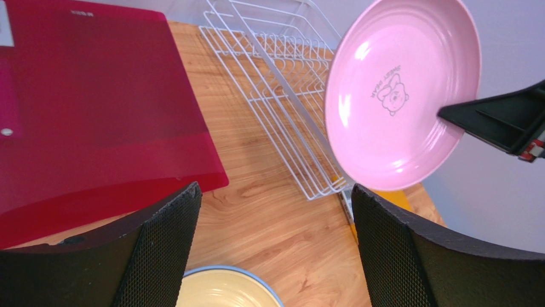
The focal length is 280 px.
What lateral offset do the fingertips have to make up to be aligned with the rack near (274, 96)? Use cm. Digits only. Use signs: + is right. -0.5
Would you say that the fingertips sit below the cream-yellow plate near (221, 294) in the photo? no
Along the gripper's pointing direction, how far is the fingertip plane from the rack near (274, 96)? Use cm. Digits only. 36.2
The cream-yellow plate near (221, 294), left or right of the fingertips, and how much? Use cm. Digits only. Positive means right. -5.9
